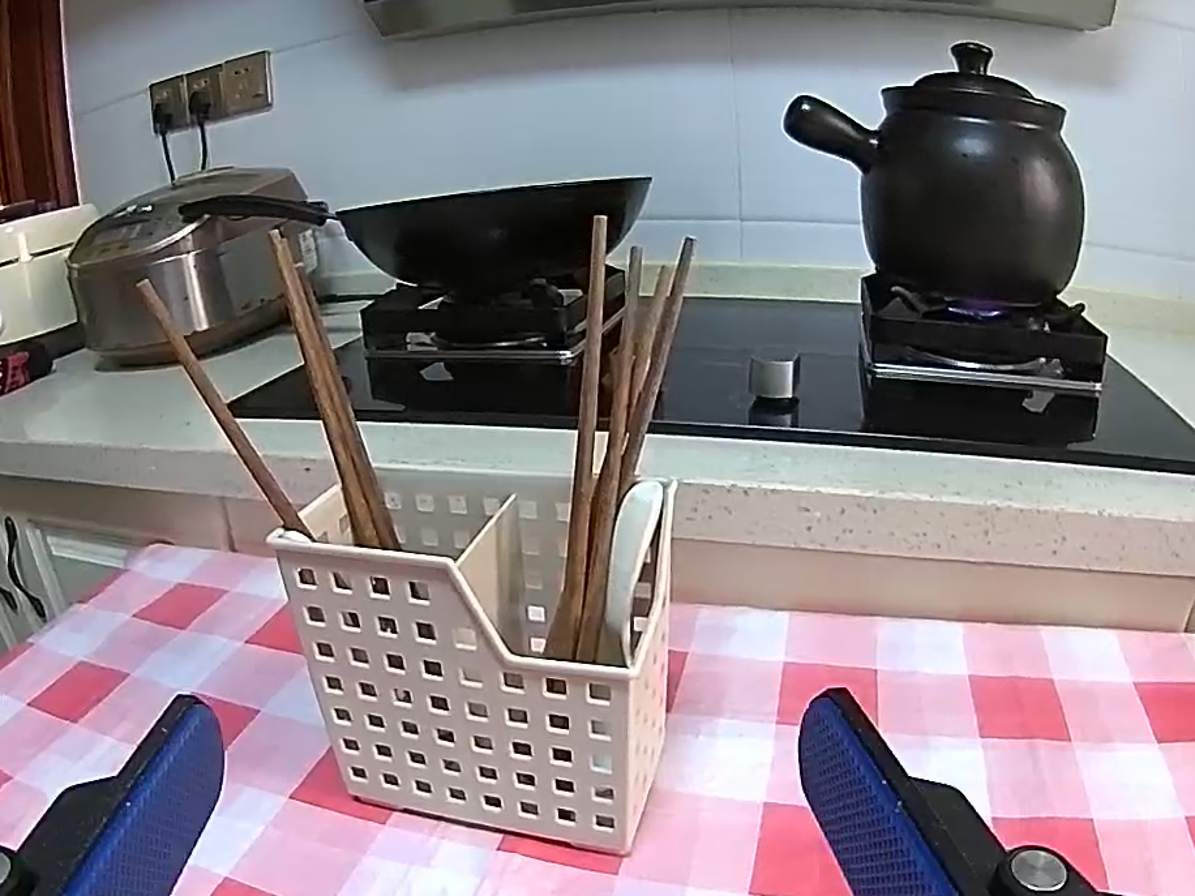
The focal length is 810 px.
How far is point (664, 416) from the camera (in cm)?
54.3
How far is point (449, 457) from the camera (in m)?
0.524
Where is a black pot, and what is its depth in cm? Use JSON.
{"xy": [973, 194], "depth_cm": 52.6}
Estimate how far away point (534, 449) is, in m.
0.528
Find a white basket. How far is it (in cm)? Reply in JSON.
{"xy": [444, 706], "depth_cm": 32.2}
